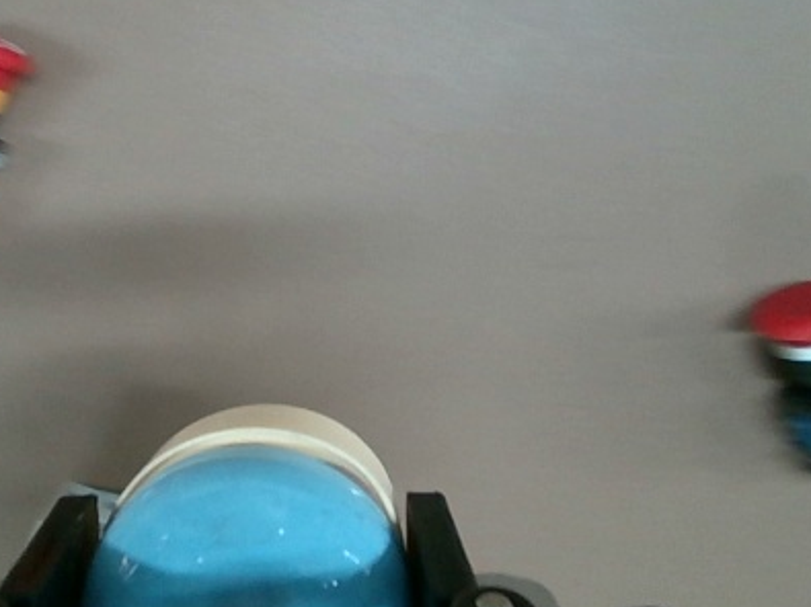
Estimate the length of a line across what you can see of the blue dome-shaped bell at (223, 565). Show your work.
Real span: about 5.4 cm
Opposite edges: (93, 565), (405, 565)
Span in the image = 405 - 93 = 312 px
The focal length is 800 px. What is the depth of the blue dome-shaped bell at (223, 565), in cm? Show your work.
Depth = focal length * real span / span in the image = 800 * 5.4 / 312 = 13.8 cm
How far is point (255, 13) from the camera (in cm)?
30.1
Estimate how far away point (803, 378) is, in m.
0.299
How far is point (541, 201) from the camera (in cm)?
31.0
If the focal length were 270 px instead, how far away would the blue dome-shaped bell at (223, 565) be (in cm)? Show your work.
Depth = focal length * real span / span in the image = 270 * 5.4 / 312 = 4.7 cm
